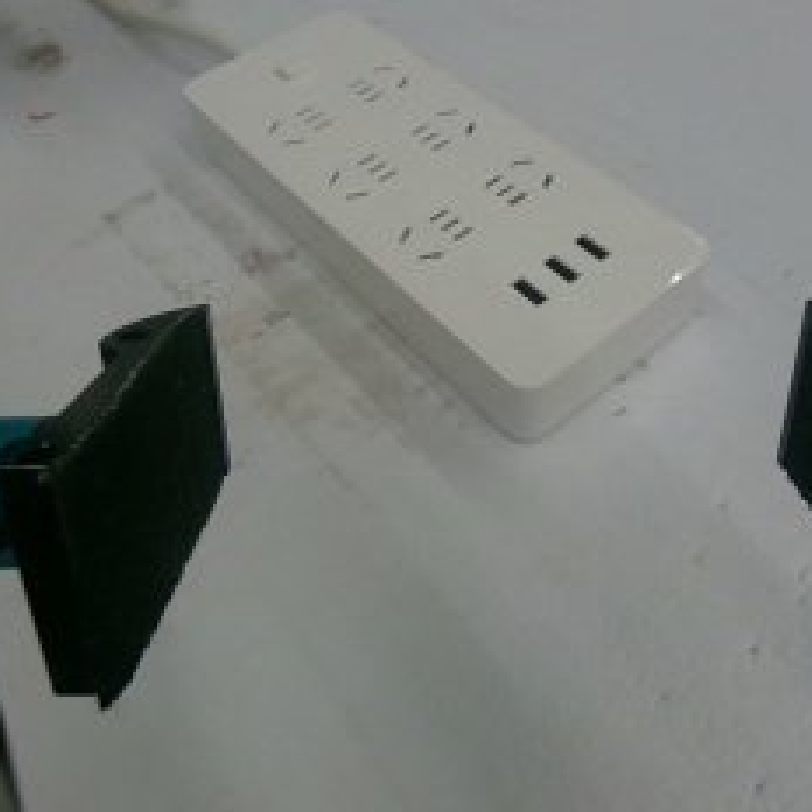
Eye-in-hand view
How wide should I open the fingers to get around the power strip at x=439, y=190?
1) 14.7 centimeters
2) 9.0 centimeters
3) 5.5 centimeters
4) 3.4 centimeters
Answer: 2
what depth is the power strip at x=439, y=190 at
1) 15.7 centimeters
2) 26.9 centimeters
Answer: 2
